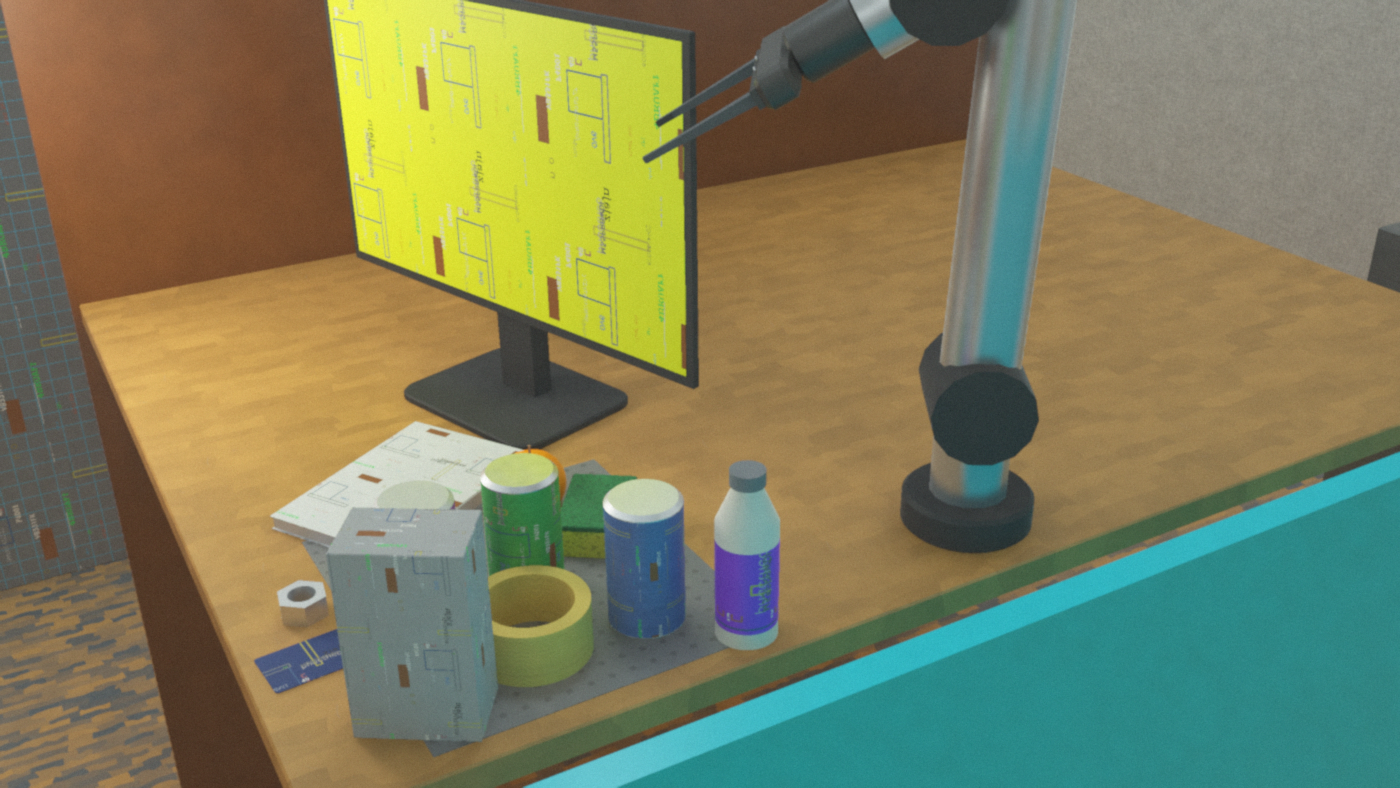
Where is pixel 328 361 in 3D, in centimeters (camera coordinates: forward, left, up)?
(165.7, 44.7, 3.9)

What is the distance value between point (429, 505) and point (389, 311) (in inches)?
28.74

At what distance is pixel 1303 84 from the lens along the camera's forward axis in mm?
3937

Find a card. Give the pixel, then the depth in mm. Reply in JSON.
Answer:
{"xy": [301, 662], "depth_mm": 1129}

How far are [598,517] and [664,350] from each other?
18.8cm

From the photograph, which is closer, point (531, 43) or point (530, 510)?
point (530, 510)

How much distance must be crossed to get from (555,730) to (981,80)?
0.62m

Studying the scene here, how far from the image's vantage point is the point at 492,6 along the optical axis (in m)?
1.35

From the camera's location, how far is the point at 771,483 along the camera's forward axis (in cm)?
138.6

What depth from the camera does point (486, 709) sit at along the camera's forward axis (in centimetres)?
105.5

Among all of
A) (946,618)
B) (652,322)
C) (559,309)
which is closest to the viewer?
(652,322)

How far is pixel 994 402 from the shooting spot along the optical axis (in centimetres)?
120.6

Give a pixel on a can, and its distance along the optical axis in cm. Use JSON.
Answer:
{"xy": [645, 558], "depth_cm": 111.2}

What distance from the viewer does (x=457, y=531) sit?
997mm

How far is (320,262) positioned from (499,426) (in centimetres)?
61.6

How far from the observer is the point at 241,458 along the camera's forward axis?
4.732 feet

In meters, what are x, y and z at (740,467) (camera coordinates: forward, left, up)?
(1.097, -0.032, -0.059)

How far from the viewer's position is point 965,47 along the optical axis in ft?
7.88

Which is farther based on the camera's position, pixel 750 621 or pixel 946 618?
pixel 946 618
